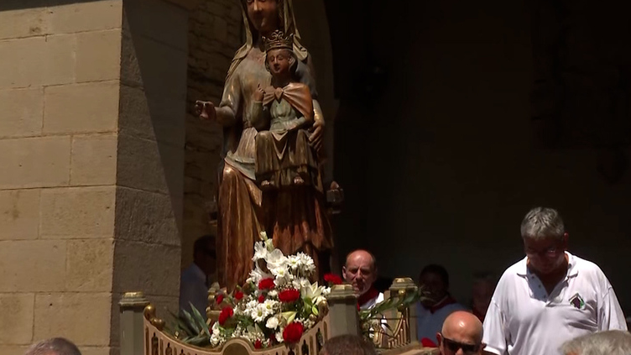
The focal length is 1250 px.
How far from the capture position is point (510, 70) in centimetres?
1430

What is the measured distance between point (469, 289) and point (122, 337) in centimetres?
859

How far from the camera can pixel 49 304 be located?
7167 mm

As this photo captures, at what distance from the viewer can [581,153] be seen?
548 inches

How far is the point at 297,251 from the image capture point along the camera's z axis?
6.23 meters

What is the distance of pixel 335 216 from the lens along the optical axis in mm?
14124

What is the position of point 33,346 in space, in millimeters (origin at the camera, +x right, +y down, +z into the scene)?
(-960, 575, 4250)

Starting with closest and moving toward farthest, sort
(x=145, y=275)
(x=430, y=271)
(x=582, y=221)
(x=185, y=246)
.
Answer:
(x=145, y=275) < (x=430, y=271) < (x=185, y=246) < (x=582, y=221)

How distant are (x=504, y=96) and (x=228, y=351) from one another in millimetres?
9225

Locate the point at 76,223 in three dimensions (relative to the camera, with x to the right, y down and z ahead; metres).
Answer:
(-1.37, 0.27, 7.16)

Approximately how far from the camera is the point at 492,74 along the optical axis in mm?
14354

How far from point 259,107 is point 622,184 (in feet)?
26.7

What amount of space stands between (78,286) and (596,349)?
4.33 meters

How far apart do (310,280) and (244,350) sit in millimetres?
628

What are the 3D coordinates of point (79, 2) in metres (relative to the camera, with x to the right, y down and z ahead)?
(-1.40, -1.04, 7.36)

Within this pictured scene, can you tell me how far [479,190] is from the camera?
14258 millimetres

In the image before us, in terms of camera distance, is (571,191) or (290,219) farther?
(571,191)

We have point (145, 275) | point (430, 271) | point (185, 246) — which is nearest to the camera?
point (145, 275)

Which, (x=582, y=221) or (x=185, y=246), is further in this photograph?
(x=582, y=221)

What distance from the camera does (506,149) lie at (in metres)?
14.2

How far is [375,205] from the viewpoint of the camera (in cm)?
1477

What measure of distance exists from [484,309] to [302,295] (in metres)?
2.94

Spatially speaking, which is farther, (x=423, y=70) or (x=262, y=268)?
(x=423, y=70)
